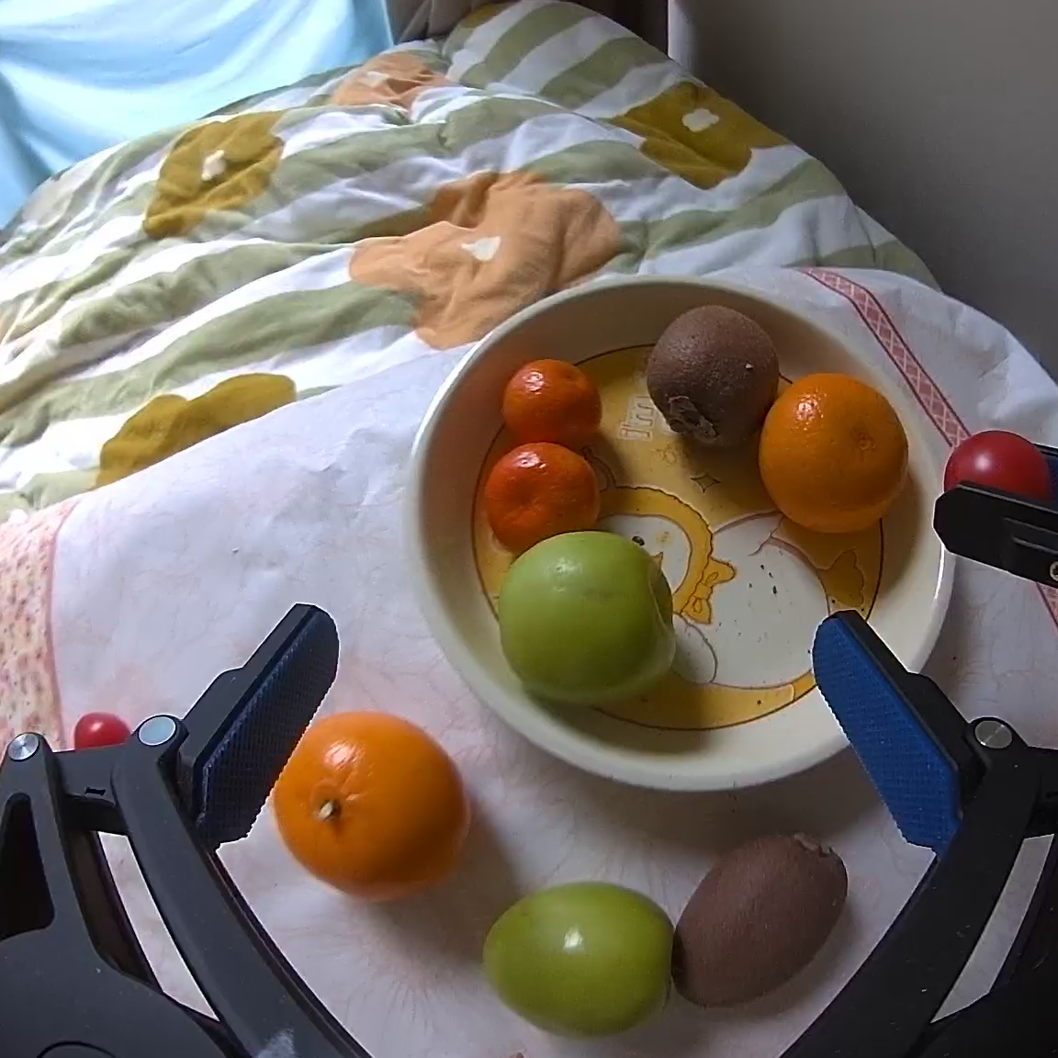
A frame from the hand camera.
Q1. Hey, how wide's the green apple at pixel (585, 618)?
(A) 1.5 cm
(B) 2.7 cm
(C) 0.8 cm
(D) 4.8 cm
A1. (D) 4.8 cm

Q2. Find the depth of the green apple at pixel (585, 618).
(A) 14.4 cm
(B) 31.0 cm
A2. (A) 14.4 cm

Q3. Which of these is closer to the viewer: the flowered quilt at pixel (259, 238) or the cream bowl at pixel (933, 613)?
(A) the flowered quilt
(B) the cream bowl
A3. (B) the cream bowl

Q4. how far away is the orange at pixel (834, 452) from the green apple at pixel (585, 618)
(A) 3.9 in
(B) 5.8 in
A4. (A) 3.9 in

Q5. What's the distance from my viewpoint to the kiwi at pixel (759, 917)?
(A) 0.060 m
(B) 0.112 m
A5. (B) 0.112 m

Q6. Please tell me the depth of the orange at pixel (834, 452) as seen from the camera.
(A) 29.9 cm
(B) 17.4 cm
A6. (B) 17.4 cm

